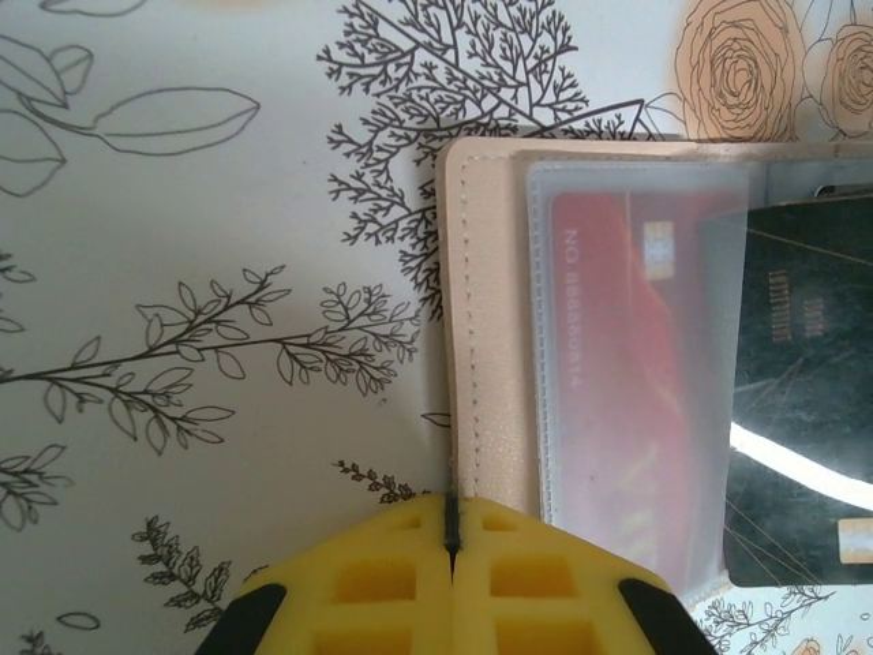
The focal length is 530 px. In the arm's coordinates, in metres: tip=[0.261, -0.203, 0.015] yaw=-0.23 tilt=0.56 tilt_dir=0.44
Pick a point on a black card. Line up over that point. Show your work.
Black card: at (805, 362)
Where the gripper would land: (445, 517)
Gap right in the image ≈ 0.082 m
Gap up in the image ≈ 0.023 m
Image right, in the arm's axes = (cos(yaw), sin(yaw)) = (cos(-0.23), sin(-0.23)) = (0.974, -0.228)
Image up, in the arm's axes = (-sin(yaw), cos(yaw)) = (0.228, 0.974)
Move = gap right * image right + gap up * image up = 0.082 * (0.974, -0.228) + 0.023 * (0.228, 0.974) = (0.085, 0.004) m
Goal = tip + move = (0.261, -0.203) + (0.085, 0.004) = (0.346, -0.199) m
Distance to move = sqrt(0.085^2 + 0.004^2) = 0.085 m
Lined up before the move (within 0.02 m)? 0.085 >= 0.02, so no
